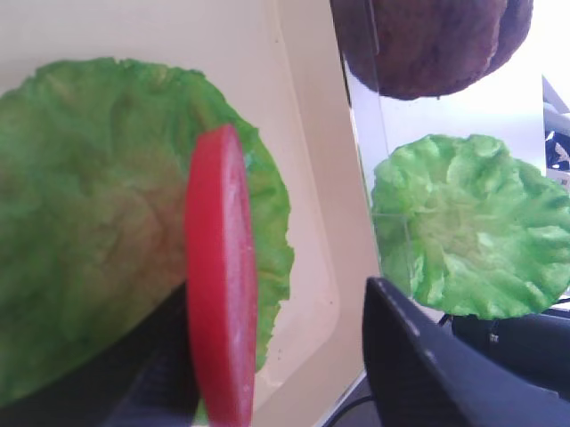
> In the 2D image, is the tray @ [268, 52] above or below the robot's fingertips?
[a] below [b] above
[b] above
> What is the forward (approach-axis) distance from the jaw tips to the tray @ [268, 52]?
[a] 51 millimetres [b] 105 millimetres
[b] 105 millimetres
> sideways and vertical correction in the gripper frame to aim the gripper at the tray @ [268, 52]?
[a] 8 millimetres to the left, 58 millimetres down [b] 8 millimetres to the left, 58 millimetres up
[b] 8 millimetres to the left, 58 millimetres up
